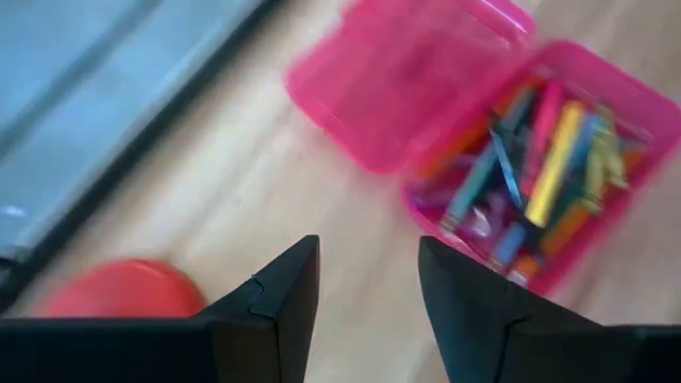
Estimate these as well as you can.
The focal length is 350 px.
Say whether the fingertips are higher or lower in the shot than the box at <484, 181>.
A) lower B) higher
A)
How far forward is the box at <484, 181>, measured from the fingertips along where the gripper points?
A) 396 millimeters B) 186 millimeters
B)
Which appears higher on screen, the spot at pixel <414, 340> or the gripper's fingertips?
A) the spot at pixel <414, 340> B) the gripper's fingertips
B)
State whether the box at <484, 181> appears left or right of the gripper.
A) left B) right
B)
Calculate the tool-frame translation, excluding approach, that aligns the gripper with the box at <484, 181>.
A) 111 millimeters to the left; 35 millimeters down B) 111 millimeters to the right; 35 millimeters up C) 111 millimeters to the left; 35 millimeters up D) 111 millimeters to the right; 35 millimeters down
D)
